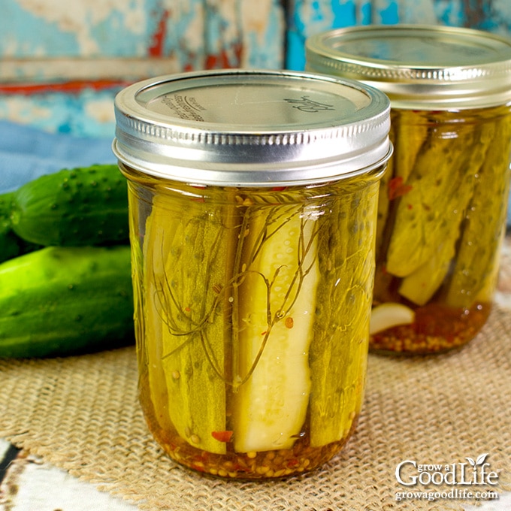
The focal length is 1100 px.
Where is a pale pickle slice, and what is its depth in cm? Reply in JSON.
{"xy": [274, 330], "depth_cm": 36.2}
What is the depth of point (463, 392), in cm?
45.3
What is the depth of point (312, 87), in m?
0.398
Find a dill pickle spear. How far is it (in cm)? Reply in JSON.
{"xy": [341, 316], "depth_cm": 37.6}
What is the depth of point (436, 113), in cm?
42.3
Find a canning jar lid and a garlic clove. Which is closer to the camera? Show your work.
Canning jar lid: pixel (252, 128), depth ≈ 33.8 cm
Garlic clove: pixel (390, 316), depth ≈ 46.2 cm
Compare the depths: 33.8 < 46.2
Answer: canning jar lid
